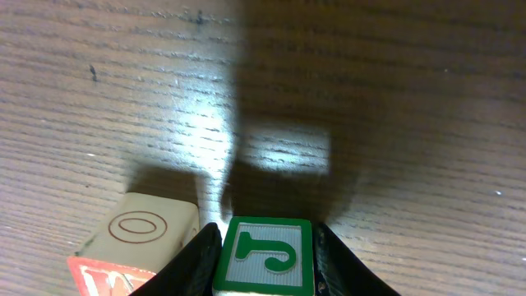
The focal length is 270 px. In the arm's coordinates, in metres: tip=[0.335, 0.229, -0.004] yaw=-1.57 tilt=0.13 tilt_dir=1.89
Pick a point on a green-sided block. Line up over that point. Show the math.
Green-sided block: pixel (265, 260)
Where the gripper would land: (262, 228)
Offset right in the picture ≈ 0.003 m
Offset up in the picture ≈ 0.008 m, after correcting for the viewing angle (in raw pixels, the point is below the landing spot)
Picture right, in the arm's axes = (cos(yaw), sin(yaw)) = (cos(-1.57), sin(-1.57)) = (0.001, -1.000)
Picture up, in the arm's axes = (-sin(yaw), cos(yaw)) = (1.000, 0.001)
Move = offset right × picture right + offset up × picture up = 0.003 × (0.001, -1.000) + 0.008 × (1.000, 0.001) = (0.008, -0.003) m
Target = tip + move = (0.335, 0.229) + (0.008, -0.003) = (0.343, 0.226) m
Distance to move = √(0.008² + (-0.003)²) = 0.009 m
Lined up to begin with (within 0.02 m)? 0.009 < 0.02, so yes
